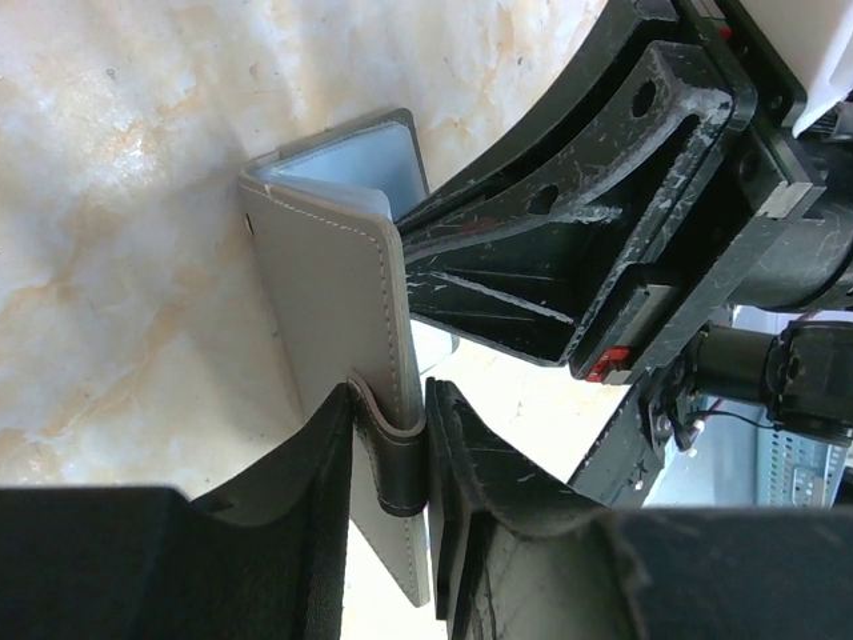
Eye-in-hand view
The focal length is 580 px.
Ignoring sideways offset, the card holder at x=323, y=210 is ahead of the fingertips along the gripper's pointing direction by 0.8in.
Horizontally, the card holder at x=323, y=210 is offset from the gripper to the left.
